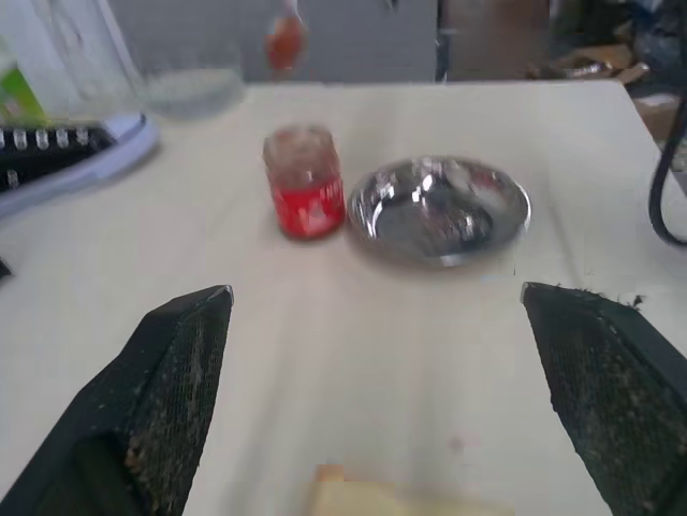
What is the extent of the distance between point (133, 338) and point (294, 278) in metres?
0.261

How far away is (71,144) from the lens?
0.497m

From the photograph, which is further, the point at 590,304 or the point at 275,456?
the point at 275,456

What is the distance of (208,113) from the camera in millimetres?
642

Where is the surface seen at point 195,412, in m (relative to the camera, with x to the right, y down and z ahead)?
(-0.027, 0.027, 0.077)

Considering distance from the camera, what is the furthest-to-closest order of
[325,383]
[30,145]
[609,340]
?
1. [30,145]
2. [325,383]
3. [609,340]

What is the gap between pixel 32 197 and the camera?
468 millimetres

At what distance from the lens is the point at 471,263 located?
1.049 feet

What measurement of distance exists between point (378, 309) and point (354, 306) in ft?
0.056

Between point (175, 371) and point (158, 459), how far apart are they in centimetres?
1.3

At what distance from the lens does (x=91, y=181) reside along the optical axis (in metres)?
0.492

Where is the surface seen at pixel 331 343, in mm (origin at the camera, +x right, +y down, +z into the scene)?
(-8, 53, 279)

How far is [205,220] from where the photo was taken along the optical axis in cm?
41.2

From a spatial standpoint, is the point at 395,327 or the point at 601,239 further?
the point at 601,239

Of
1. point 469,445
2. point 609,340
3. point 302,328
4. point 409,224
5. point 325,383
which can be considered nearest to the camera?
point 609,340

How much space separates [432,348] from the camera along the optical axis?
0.266m

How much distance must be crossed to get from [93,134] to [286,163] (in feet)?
1.088

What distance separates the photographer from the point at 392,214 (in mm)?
370

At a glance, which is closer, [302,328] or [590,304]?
[590,304]

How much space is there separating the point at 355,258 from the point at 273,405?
137mm

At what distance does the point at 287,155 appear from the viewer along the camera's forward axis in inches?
12.91

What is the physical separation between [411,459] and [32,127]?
0.553 meters

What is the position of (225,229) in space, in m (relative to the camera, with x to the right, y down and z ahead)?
(-0.110, -0.031, 0.397)
